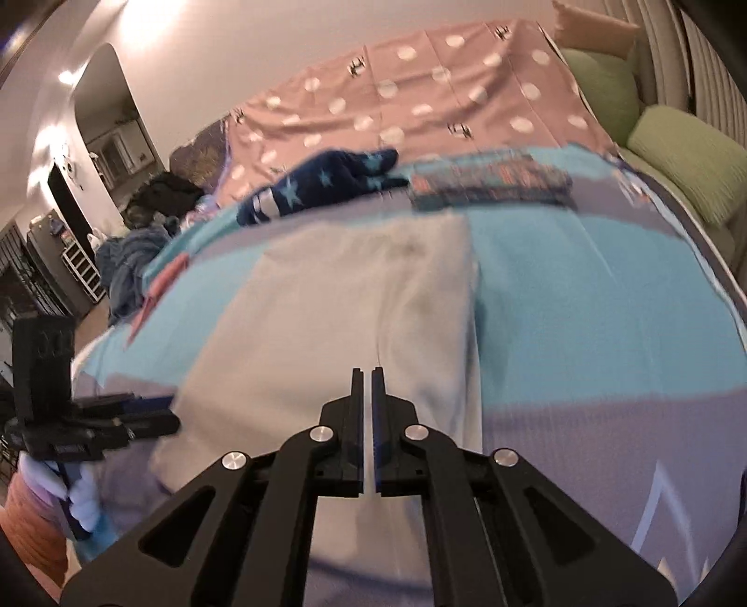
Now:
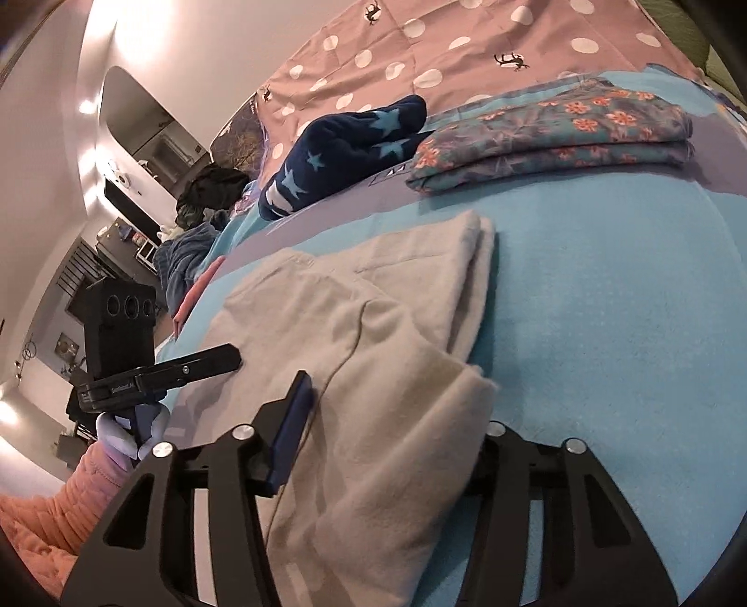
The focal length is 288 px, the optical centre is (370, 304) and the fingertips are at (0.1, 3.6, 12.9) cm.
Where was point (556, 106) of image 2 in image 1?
[493, 167]
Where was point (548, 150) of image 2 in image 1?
[486, 189]
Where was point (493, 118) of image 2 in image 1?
[458, 170]
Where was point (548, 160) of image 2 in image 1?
[486, 195]
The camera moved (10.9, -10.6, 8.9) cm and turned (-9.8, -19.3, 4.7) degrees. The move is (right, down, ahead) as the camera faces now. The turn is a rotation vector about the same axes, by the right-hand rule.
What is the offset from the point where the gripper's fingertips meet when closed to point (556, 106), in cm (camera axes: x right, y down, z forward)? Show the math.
Same point in image 1: (493, 167)
Lens distortion: too large to triangulate
Depth by eye ~ 12.9 cm
Right of the camera ~ 12.6 cm
Down from the camera ~ -13.4 cm
Offset = (right, down, depth) - fingertips = (12.6, -13.4, 12.9) - (0.1, 3.6, 12.9) = (12.5, -17.0, 0.0) cm
Would the fingertips close on that exact spot? no
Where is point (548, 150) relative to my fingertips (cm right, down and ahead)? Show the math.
Same point in image 1: (486, 189)
Lens distortion: too large to triangulate
Depth by eye ~ 12.7 cm
Right of the camera ~ 10.5 cm
Down from the camera ~ -9.1 cm
Offset = (right, down, depth) - fingertips = (10.5, -9.1, 12.7) - (0.1, 3.6, 12.9) = (10.4, -12.7, -0.2) cm
Would the fingertips close on that exact spot? no
